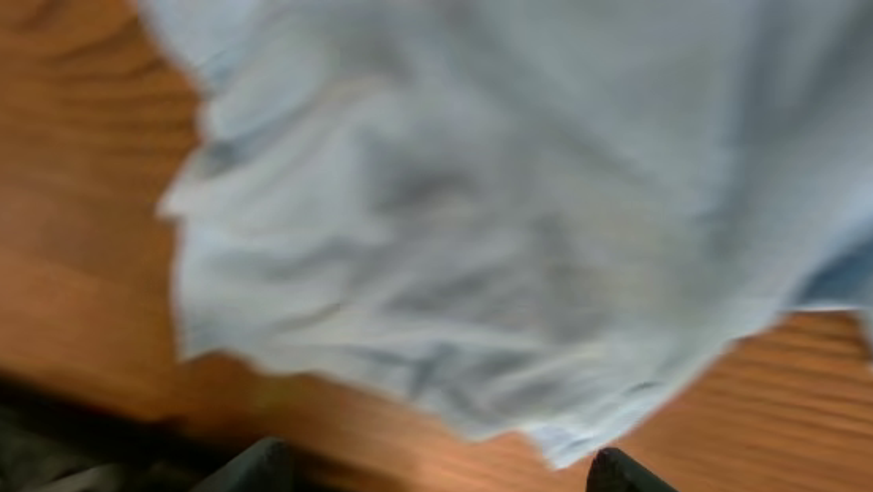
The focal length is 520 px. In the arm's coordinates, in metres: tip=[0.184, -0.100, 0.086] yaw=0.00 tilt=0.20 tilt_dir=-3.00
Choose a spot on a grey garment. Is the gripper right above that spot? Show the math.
Grey garment: at (516, 195)
Where the gripper would land: (495, 259)
Offset right in the image ~ 0.005 m
Offset up in the image ~ 0.024 m
Image right, in the arm's axes = (cos(yaw), sin(yaw)) = (cos(0.00), sin(0.00)) = (1.000, 0.000)
Image up, in the arm's axes = (-sin(yaw), cos(yaw)) = (0.000, 1.000)
Move = offset right * image right + offset up * image up = 0.005 * (1.000, 0.000) + 0.024 * (0.000, 1.000) = (0.005, 0.024) m
New position = tip + move = (0.184, -0.100) + (0.005, 0.024) = (0.189, -0.076) m
Length of the move = sqrt(0.005**2 + 0.024**2) = 0.025 m
Lined up (within 0.02 m)? 0.025 >= 0.02, so no
